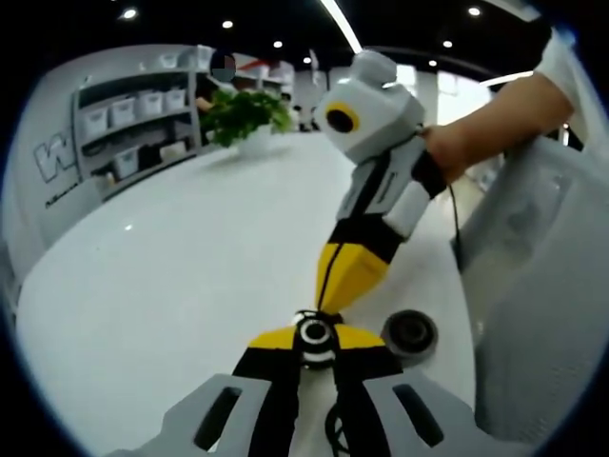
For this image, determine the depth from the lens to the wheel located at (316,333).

Depth: 4.8 in.

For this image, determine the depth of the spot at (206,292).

Depth: 7.0 in.

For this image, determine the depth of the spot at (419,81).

Depth: 124.9 in.

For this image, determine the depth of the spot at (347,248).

Depth: 4.7 in.

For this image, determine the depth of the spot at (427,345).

Depth: 4.1 in.

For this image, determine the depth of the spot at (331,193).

Depth: 14.5 in.

